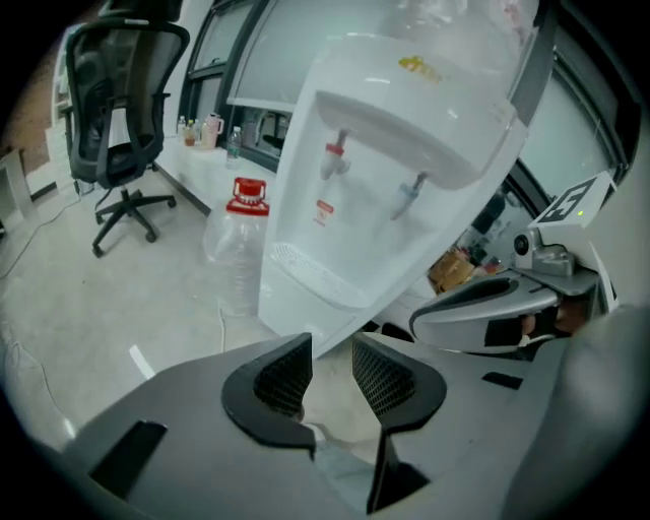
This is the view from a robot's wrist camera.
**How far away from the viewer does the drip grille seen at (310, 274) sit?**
31.0 cm

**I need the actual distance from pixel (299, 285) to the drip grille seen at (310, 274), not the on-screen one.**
6.5 cm

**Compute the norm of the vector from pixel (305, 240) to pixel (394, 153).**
22.7 cm

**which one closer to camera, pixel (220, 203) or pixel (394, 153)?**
pixel (394, 153)

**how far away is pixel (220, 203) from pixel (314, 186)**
30.9 cm

